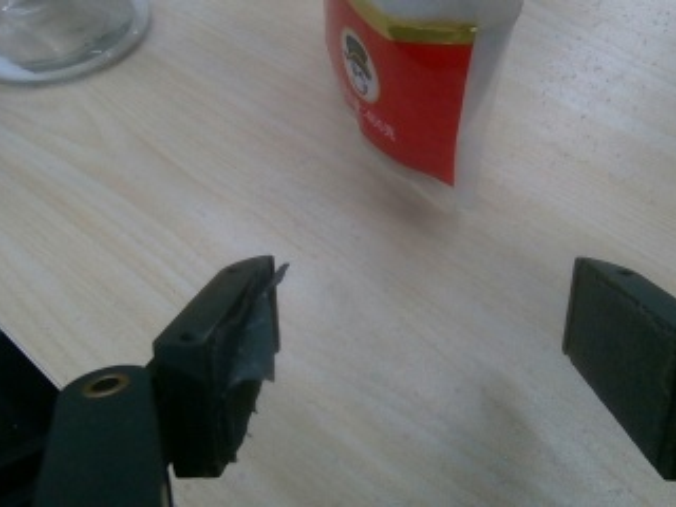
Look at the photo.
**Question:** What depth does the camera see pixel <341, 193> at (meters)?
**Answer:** Close to 0.162 m.

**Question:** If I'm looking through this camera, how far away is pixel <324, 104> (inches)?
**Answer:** I'd say 7.3 in.

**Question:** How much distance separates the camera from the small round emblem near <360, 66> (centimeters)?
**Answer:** Roughly 13.4 cm from the viewpoint.

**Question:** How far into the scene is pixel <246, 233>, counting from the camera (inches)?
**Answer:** It's roughly 6.1 in from the lens.

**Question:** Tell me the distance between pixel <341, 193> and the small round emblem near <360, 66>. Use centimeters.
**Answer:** That's roughly 4.4 cm.

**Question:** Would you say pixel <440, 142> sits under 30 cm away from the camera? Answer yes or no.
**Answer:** Yes

